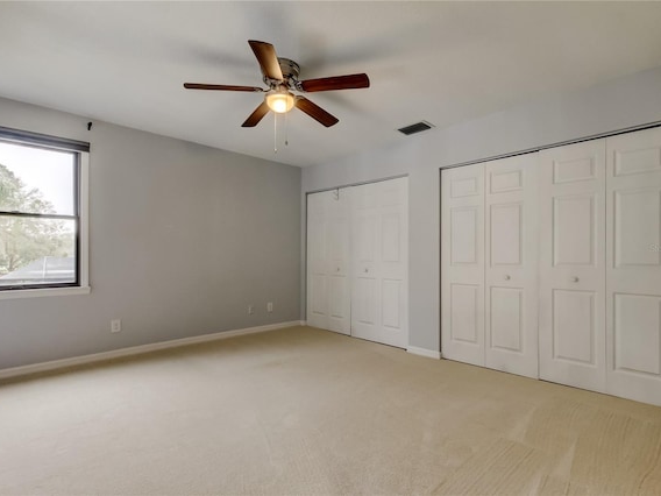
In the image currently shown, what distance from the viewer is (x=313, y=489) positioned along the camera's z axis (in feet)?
5.32

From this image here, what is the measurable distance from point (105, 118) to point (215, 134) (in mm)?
1104

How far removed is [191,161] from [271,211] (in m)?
1.33

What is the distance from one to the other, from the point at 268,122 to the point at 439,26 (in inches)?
77.0

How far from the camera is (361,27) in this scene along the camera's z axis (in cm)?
208

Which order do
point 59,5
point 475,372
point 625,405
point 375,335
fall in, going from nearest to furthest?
1. point 59,5
2. point 625,405
3. point 475,372
4. point 375,335

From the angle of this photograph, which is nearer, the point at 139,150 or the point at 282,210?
the point at 139,150

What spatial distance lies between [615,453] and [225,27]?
340 cm

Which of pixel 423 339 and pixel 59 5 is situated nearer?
pixel 59 5

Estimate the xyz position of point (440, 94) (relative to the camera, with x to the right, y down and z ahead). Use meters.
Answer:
(0.96, -1.33, 2.98)

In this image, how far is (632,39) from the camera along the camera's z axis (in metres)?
2.25

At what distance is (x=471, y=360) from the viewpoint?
3.56 meters

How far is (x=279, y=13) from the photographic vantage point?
6.37 ft

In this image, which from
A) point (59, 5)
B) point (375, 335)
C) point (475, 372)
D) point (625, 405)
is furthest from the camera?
point (375, 335)

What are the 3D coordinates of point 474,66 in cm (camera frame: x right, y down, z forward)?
(107, -135, 255)

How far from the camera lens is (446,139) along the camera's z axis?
3.73 meters

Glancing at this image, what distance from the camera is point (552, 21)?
6.79ft

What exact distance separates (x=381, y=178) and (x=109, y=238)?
323 centimetres

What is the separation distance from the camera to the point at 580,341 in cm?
295

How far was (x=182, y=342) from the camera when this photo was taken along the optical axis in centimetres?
408

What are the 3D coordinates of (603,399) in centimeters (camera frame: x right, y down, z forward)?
(212, 118, 271)

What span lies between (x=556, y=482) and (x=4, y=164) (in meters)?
4.77

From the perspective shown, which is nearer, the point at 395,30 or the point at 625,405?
the point at 395,30
